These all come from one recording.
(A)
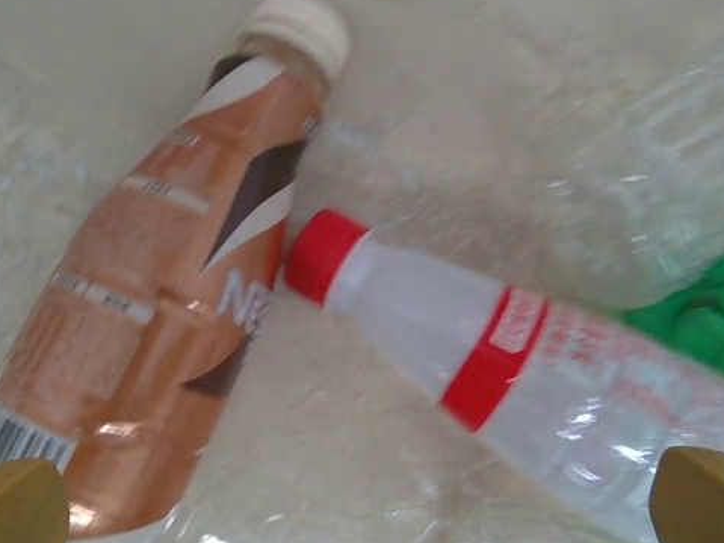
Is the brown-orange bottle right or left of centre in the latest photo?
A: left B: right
A
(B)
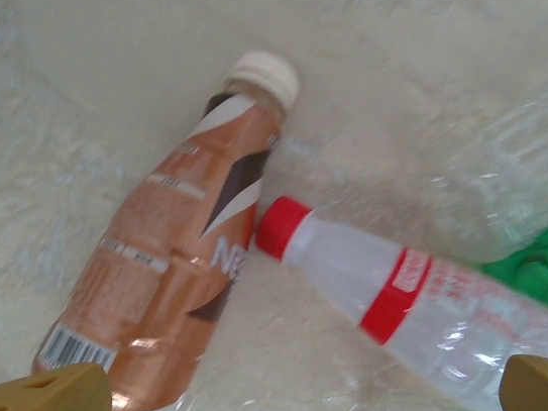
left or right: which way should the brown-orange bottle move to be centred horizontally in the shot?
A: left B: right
B
